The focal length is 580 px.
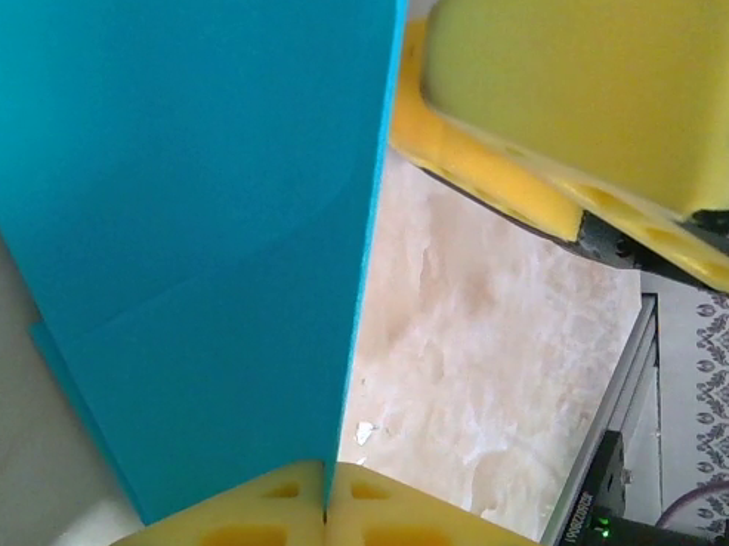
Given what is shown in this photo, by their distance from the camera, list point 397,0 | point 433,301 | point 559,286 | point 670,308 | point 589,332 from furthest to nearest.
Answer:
point 670,308, point 589,332, point 559,286, point 433,301, point 397,0

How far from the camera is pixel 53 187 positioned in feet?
0.243

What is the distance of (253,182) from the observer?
0.237 feet

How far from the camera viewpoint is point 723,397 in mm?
589

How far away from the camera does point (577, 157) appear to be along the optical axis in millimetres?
70

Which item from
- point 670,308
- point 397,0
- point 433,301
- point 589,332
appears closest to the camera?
point 397,0

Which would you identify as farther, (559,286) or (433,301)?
(559,286)

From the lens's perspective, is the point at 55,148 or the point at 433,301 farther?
the point at 433,301

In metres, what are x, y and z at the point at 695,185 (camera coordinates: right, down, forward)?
(0.036, -0.009, 0.065)

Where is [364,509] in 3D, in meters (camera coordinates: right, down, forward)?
(0.000, 0.030, 0.075)

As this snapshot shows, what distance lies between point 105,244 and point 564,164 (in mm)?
60

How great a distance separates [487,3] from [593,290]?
33.5 cm

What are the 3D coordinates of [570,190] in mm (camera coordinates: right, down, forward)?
(29, -12, 86)

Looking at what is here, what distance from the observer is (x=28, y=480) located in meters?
0.083

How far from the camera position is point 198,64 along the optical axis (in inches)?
2.66

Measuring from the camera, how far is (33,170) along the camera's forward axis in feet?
0.241

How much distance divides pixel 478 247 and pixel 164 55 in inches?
6.69

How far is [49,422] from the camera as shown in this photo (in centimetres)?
8.6

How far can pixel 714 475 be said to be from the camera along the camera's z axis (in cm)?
62.0

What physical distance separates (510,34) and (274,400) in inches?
2.26
